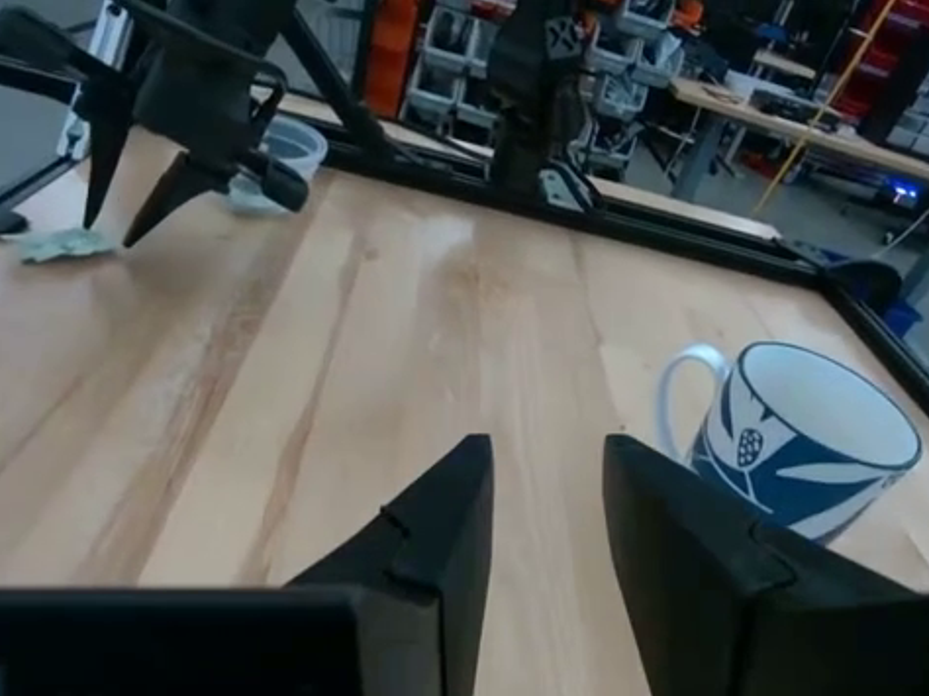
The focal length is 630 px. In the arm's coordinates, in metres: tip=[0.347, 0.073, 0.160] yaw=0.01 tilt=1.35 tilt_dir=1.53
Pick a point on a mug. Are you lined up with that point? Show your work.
Mug: at (804, 455)
Going straight down, the gripper lands: below the image
Error right in the image ≈ 0.140 m
Error up in the image ≈ 0.110 m
Image right, in the arm's axes = (cos(yaw), sin(yaw)) = (cos(0.01), sin(0.01)) = (1.000, 0.010)
Image up, in the arm's axes = (-sin(yaw), cos(yaw)) = (-0.010, 1.000)
Move = error right × image right + error up × image up = 0.140 × (1.000, 0.010) + 0.110 × (-0.010, 1.000) = (0.139, 0.111) m
Target = tip + move = (0.347, 0.073) + (0.139, 0.111) = (0.486, 0.184) m
Length of the move = √(0.139² + 0.111²) = 0.178 m
Lined up (within 0.02 m)? 0.178 ≥ 0.02, so no
